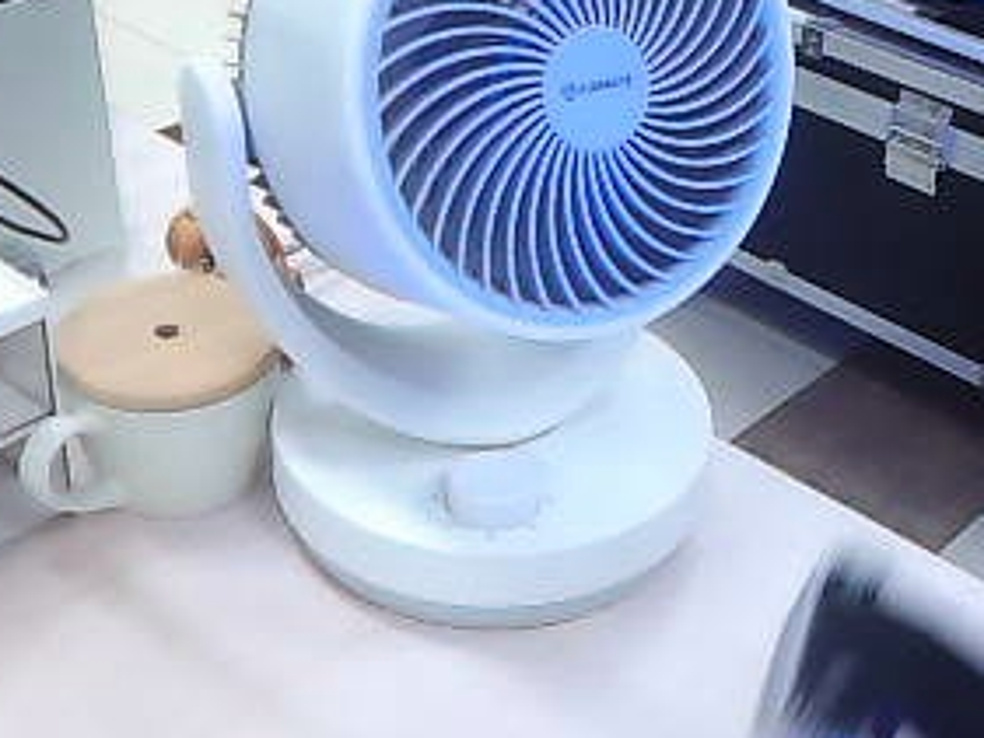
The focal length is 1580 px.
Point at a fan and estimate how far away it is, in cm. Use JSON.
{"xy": [513, 99], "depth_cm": 57.9}
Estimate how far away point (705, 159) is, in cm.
62.6
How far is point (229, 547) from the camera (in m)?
0.73
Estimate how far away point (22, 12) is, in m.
0.82
